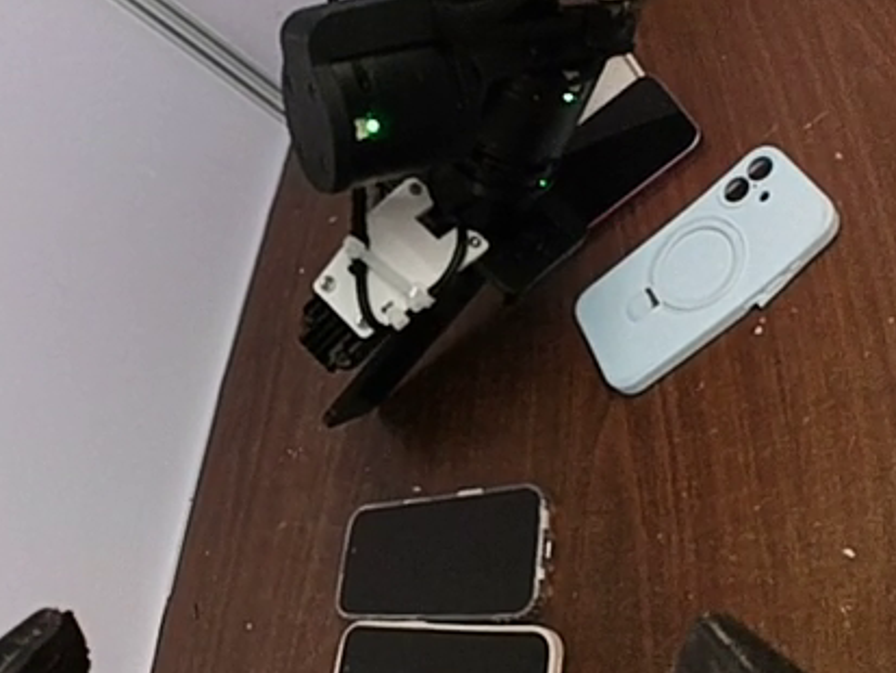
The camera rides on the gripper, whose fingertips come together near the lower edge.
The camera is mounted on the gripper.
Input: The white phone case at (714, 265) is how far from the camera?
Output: 35.3cm
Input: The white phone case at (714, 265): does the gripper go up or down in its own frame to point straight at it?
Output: down
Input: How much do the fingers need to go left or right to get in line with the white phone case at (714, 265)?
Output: 17.3cm right
